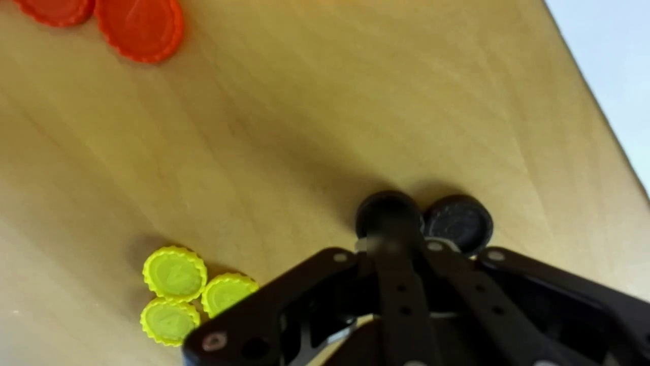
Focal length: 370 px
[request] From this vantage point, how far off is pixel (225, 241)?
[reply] 18.5 centimeters
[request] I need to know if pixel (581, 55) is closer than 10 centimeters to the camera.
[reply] no
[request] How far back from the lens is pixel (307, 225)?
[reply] 17.9 centimeters
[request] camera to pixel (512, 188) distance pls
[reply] 16.5 centimeters
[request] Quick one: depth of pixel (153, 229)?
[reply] 18.4 centimeters
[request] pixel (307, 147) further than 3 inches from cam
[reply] yes
